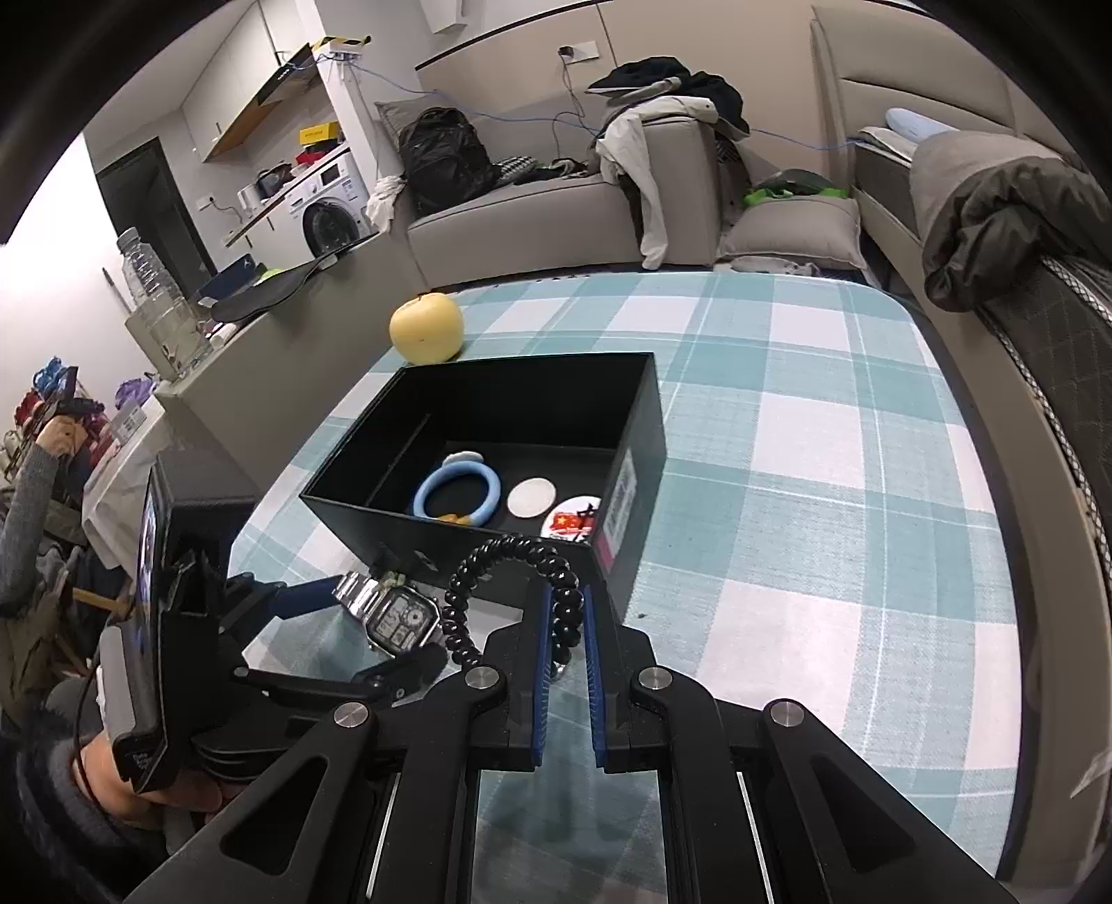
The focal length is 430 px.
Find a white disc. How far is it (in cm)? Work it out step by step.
Location: (531, 498)
Edges: (507, 498), (555, 498)
Span in the image = 555 - 507 = 48 px
Actual span ≈ 3.0 cm
Distance = focal length · actual span / span in the image = 430 · 3.0 / 48 = 26.9 cm
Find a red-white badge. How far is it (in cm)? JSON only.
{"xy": [570, 522], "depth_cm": 22.9}
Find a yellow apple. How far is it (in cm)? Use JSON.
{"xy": [426, 326], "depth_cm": 36.9}
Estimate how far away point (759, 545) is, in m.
0.202
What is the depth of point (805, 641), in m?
0.163
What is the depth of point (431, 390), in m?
0.281
